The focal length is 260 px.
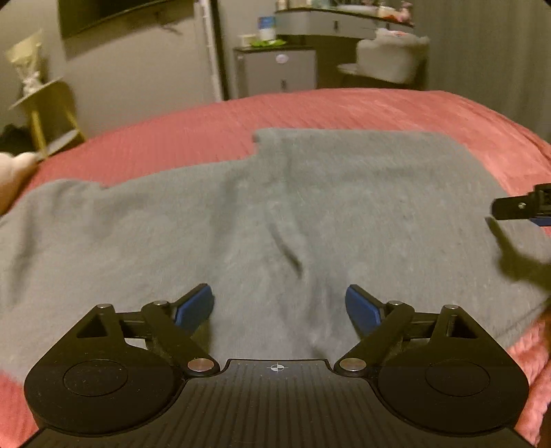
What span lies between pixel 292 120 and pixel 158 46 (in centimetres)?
154.7

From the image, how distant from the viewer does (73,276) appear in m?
0.170

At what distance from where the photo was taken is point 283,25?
114.9cm

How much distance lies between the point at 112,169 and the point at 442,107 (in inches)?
26.31

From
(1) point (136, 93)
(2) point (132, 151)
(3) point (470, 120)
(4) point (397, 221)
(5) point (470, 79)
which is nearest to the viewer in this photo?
(4) point (397, 221)

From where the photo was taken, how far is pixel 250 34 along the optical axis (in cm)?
122.8

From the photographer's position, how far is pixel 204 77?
1.489 metres

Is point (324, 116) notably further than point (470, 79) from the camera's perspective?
No

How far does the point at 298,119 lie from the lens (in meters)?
0.366

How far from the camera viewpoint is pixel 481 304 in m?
0.133

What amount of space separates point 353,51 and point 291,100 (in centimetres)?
119.4

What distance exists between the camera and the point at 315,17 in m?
1.002

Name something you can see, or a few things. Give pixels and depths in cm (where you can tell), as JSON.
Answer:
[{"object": "pale chair", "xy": [389, 59], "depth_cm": 102.3}, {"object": "small cabinet", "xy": [275, 69], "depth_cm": 117.1}, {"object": "grey pants", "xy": [275, 213]}, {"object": "ribbed pink bedspread", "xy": [344, 109], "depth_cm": 39.5}]

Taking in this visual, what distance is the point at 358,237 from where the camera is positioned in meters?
0.174

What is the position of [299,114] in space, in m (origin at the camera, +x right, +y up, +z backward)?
(0.042, 0.179, -0.379)

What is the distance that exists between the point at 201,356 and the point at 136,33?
187.2 centimetres

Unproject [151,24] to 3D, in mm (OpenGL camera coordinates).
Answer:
(-775, 1294, -1113)

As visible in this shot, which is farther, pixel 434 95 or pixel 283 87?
pixel 283 87
